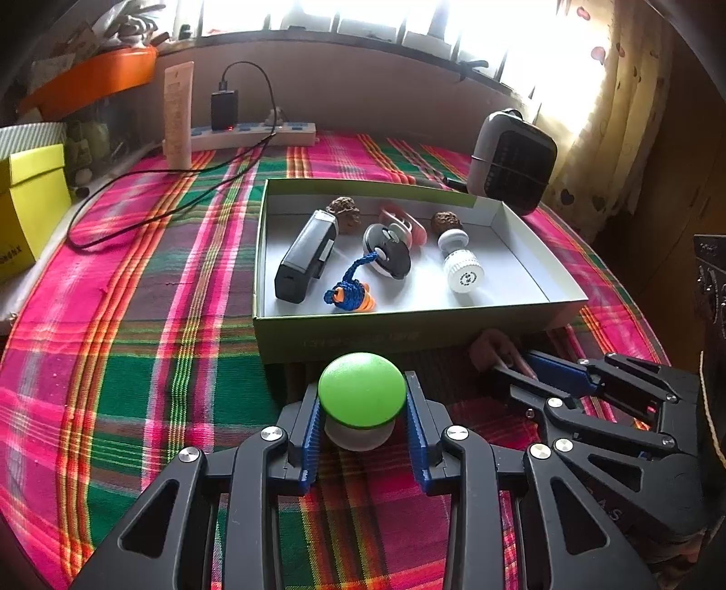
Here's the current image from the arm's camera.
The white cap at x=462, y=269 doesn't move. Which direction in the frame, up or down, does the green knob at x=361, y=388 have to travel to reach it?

up

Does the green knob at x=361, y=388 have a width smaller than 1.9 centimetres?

no

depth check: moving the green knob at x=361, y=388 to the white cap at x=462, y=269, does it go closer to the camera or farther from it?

farther

